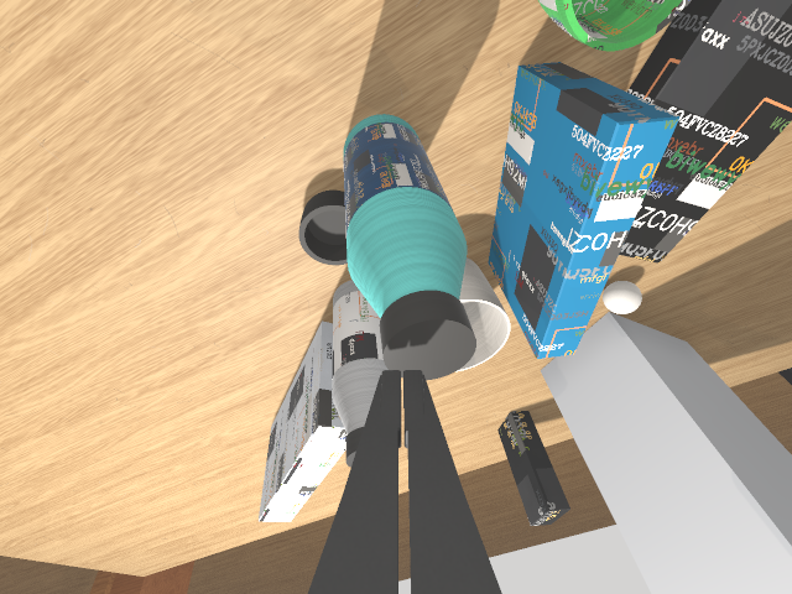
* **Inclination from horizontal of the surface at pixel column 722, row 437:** 90°
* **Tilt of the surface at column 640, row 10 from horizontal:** 83°
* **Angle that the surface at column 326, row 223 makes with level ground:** 0°
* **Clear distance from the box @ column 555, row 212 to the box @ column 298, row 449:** 0.131 m
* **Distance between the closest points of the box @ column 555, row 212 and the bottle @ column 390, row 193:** 0.055 m
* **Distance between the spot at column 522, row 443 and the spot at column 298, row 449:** 0.285 m
